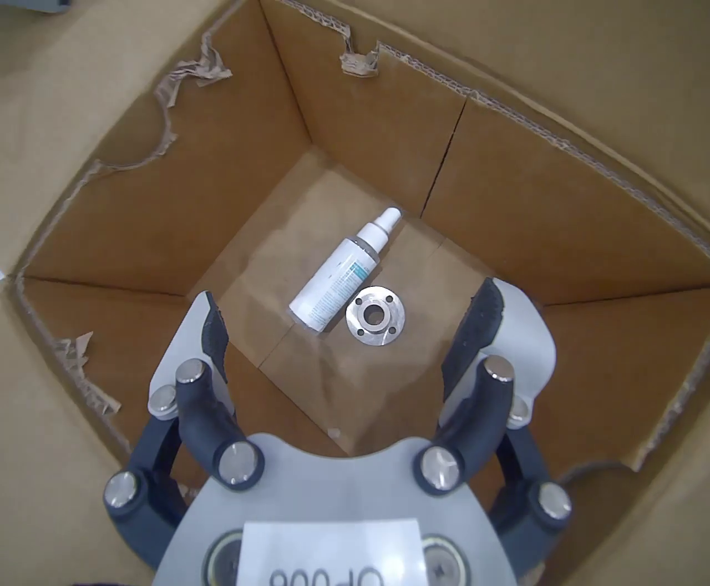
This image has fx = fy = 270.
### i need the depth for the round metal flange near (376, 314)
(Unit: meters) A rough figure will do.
0.26 m

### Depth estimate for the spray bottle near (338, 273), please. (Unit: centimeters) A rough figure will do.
23 cm

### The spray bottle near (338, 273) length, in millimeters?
135 mm

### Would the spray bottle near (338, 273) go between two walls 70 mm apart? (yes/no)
Yes

